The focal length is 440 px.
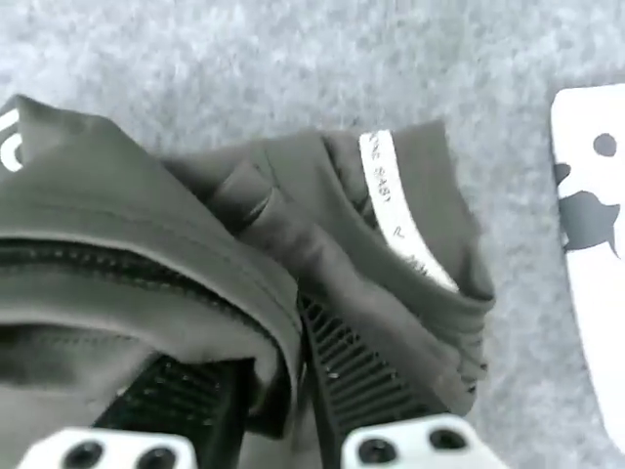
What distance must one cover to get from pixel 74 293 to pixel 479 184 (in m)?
0.138

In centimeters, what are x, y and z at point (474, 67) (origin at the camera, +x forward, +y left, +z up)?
(16.5, -6.4, 6.0)

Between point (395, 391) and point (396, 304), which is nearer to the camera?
point (395, 391)

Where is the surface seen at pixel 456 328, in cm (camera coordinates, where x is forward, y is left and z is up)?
(14.9, -5.2, -3.3)

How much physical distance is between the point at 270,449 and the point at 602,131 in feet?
0.515

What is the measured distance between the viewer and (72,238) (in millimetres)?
82

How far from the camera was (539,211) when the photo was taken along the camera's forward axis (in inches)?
6.43

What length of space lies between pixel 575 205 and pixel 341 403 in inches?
4.89

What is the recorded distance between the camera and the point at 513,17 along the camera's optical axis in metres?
0.166

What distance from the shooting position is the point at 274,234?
5.18 inches

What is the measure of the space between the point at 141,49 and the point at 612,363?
201mm

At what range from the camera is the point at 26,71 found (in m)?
0.150

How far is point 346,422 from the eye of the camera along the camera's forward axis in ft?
0.269

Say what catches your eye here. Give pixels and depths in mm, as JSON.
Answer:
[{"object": "dark shirt", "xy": [294, 216], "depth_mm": 132}]

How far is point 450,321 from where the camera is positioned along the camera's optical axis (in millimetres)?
148

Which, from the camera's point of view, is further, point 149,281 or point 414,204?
point 414,204

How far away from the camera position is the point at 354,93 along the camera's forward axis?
0.540 ft

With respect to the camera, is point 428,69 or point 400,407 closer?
point 400,407
